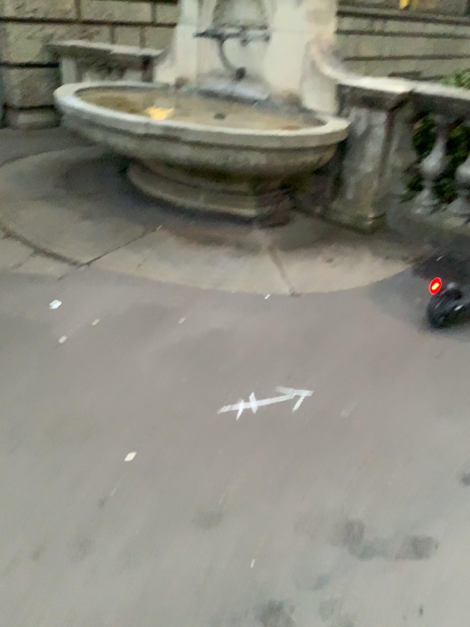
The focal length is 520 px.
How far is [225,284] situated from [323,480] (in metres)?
1.64

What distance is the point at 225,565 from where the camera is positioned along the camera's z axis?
154 centimetres

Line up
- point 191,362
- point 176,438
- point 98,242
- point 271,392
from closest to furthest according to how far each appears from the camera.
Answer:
point 176,438 → point 271,392 → point 191,362 → point 98,242

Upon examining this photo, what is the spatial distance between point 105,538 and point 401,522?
97 centimetres

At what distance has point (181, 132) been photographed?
3484 millimetres

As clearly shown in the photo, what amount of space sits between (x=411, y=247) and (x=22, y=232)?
2.97 metres

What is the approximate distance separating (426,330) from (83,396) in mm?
1872

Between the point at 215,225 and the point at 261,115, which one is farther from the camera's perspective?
the point at 261,115

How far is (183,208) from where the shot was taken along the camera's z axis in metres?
4.47

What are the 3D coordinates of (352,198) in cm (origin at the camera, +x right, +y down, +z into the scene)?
(95, -86, 413)

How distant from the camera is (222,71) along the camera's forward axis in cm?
476

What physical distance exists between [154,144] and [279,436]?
239 centimetres

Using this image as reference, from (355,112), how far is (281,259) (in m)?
1.23

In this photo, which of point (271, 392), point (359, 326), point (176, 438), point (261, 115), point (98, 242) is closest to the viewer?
point (176, 438)

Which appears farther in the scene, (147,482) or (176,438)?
(176,438)

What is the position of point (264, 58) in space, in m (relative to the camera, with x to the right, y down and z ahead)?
(0.25, -2.05, 4.28)

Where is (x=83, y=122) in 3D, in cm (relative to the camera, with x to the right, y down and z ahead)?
(-115, -140, 393)

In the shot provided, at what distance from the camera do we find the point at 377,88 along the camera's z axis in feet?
11.8

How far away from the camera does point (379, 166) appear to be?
13.1ft

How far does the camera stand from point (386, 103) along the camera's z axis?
3.69m

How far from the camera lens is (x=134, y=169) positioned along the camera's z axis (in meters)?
4.64

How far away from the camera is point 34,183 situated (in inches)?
196

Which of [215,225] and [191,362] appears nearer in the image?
[191,362]
